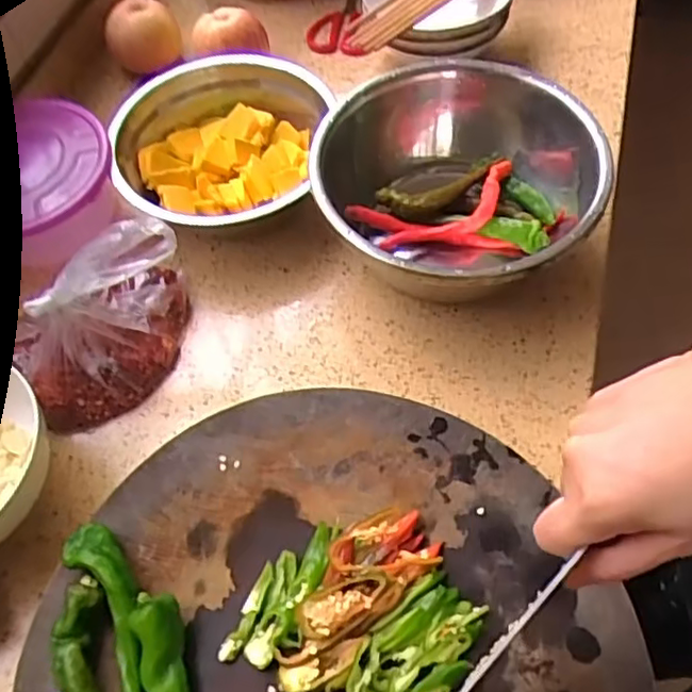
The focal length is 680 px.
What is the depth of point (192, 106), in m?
0.595
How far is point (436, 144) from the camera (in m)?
0.533
